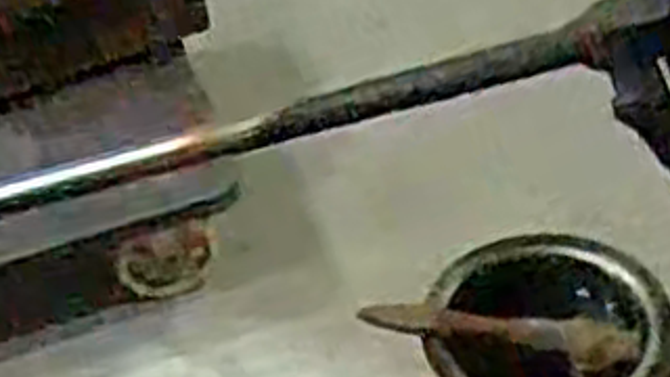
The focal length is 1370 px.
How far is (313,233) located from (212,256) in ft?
0.458

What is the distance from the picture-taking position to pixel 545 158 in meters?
1.744

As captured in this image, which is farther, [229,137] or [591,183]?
[591,183]

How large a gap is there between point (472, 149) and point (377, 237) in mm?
203

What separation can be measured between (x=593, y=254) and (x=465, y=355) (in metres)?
0.103

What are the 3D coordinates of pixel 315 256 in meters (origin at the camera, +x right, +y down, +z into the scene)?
(-0.028, 0.094, 1.892)

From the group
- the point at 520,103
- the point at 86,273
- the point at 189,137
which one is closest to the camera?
the point at 189,137

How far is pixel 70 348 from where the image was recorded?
1789 mm

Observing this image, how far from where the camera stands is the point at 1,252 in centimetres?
160.9

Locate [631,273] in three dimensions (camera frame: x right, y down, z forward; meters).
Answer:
(0.166, 0.047, 0.761)

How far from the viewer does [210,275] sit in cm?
188.8

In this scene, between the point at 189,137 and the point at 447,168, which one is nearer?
the point at 189,137

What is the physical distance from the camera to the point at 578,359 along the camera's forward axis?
2.394 feet

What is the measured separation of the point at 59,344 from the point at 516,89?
67.7cm

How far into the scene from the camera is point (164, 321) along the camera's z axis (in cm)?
185.6

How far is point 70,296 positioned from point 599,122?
2.468ft

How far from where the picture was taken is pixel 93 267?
1.845 m

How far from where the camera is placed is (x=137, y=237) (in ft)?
5.820

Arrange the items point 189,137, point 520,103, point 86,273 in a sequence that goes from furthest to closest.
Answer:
point 86,273, point 520,103, point 189,137

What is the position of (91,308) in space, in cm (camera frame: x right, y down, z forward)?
(-33.9, 16.7, 189.5)

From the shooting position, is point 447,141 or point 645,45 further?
point 447,141

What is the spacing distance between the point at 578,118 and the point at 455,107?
157 mm

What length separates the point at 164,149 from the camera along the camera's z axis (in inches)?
25.48
